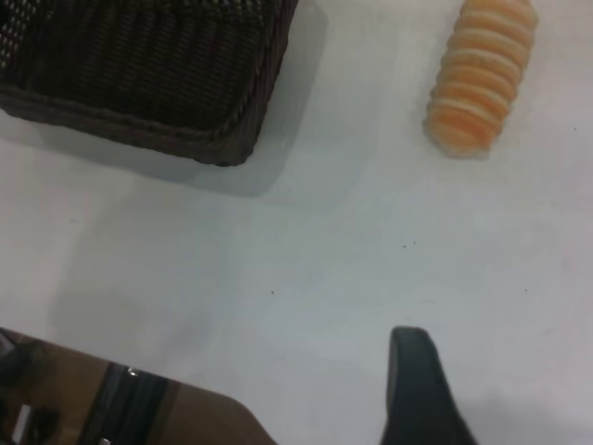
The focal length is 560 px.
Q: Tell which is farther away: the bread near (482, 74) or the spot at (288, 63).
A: the spot at (288, 63)
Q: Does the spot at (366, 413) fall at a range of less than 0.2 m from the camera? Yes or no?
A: no
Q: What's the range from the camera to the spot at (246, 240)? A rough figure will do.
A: 0.48 m
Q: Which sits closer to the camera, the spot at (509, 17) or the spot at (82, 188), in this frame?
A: the spot at (509, 17)
